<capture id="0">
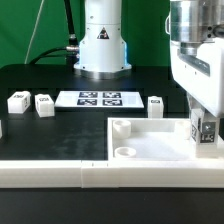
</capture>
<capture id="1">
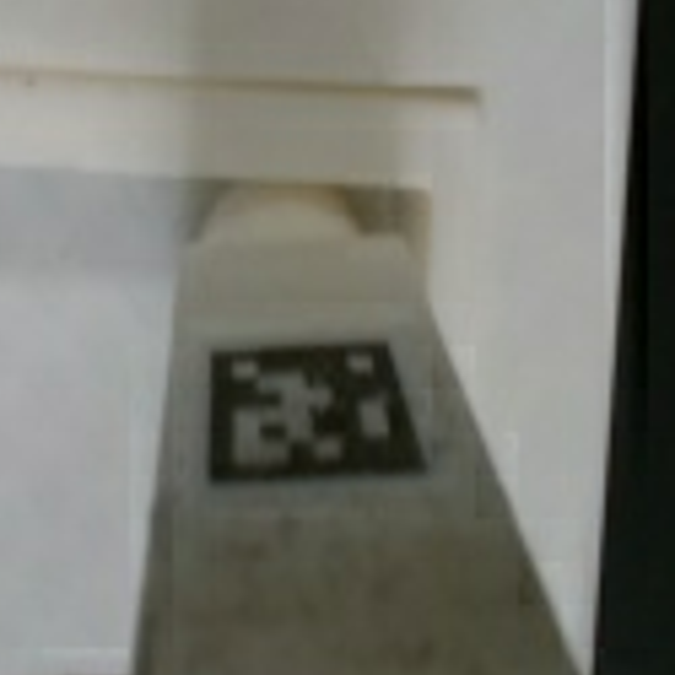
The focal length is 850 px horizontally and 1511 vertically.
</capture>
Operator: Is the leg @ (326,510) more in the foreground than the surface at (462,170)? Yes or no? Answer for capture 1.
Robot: yes
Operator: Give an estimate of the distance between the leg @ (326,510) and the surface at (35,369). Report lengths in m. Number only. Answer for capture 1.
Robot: 0.087
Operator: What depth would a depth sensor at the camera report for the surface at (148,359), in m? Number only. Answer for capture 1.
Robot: 0.145
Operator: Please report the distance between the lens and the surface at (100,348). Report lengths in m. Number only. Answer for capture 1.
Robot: 0.144
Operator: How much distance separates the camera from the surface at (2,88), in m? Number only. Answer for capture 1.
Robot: 0.110
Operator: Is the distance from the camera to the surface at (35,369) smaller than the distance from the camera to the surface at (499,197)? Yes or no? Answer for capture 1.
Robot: no
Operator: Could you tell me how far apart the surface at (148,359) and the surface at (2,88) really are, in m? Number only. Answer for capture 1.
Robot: 0.042
